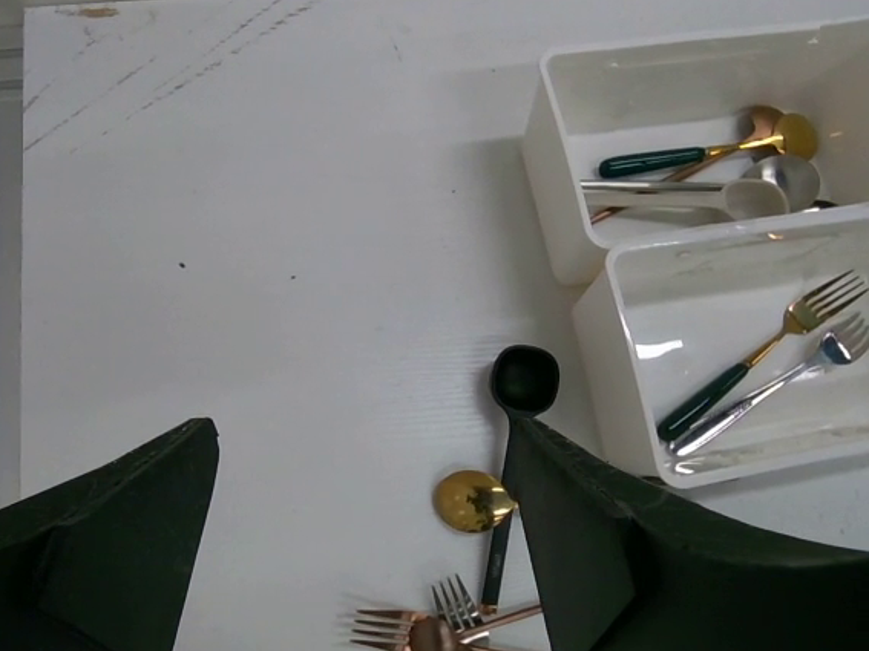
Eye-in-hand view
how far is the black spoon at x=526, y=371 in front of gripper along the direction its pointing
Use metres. about 0.172 m
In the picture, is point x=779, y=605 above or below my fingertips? below
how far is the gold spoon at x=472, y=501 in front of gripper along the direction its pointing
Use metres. about 0.097 m
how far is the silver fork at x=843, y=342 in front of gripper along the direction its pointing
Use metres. about 0.204 m
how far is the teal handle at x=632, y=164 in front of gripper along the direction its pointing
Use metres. about 0.322 m
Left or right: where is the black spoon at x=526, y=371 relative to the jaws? right
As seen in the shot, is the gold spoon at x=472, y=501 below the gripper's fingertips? yes
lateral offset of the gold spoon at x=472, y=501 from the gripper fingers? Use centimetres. right: 6.5 cm
